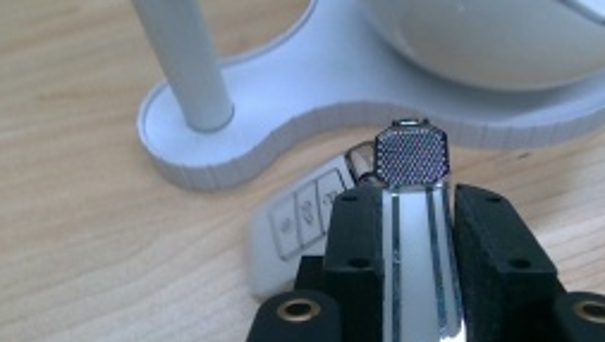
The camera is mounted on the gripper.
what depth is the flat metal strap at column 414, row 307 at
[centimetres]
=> The depth is 8.8 cm.
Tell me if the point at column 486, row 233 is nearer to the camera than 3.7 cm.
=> Nope
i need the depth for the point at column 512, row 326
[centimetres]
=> 7.2 cm from the camera.
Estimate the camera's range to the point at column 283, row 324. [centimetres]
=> I'd estimate 6.8 cm.
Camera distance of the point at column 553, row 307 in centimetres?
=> I'd say 6.7 cm.
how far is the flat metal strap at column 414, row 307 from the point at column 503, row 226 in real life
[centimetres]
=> About 2.1 cm.
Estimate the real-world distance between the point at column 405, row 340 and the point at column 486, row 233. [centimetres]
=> That's roughly 2.2 cm.
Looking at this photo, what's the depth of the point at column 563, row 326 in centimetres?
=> About 6.3 cm.
